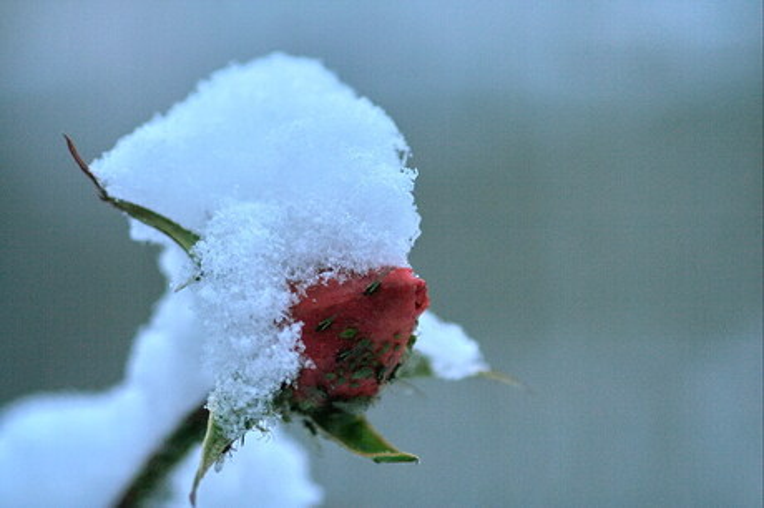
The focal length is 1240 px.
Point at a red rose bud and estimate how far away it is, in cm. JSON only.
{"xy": [356, 336], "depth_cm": 16.2}
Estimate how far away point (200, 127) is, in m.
0.189
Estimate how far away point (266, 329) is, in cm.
16.0
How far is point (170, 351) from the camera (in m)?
0.227
